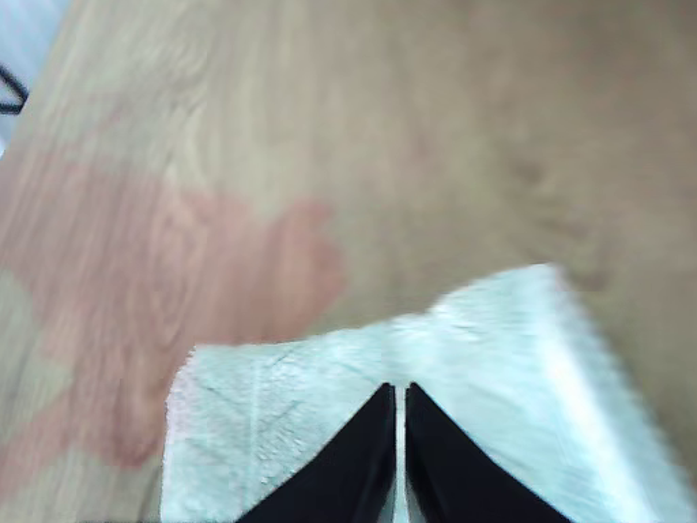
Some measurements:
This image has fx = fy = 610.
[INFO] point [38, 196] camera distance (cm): 32.7
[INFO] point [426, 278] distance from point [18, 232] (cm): 20.3
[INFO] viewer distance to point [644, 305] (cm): 21.7
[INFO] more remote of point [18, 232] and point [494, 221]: point [18, 232]
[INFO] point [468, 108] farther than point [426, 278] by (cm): 6.6
